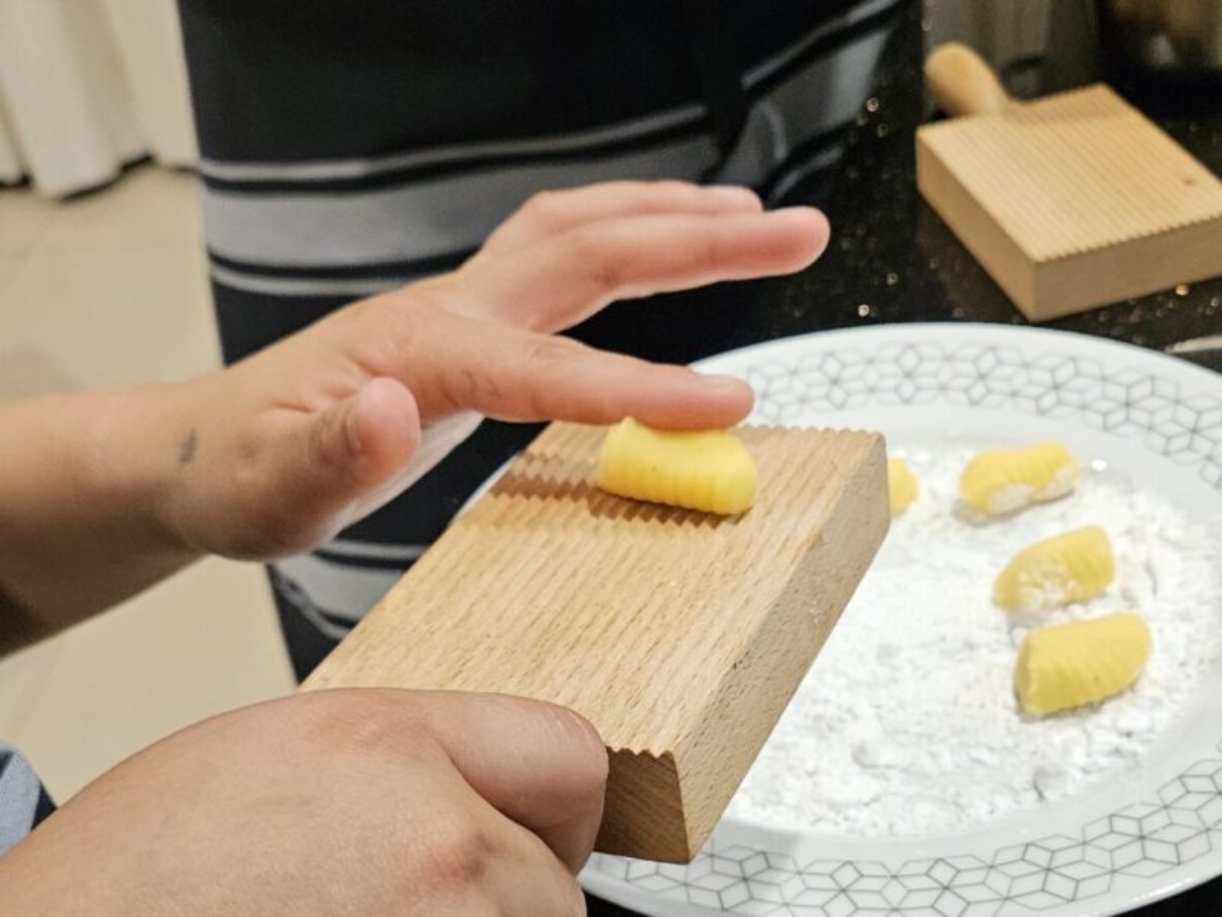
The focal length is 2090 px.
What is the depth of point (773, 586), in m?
0.385
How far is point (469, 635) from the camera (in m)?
0.388
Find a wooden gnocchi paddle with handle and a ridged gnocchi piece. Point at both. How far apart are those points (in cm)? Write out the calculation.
Wooden gnocchi paddle with handle: at (637, 616), depth ≈ 38.3 cm
Ridged gnocchi piece: at (678, 468), depth ≈ 41.0 cm
Gap in the image plane ≈ 2.8 cm
Depth gap = 41.0 − 38.3 = 2.7 cm
Distance = √(gap in the image plane² + depth gap²) = √(2.8² + 2.7²) = 3.9 cm
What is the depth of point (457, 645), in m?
0.386
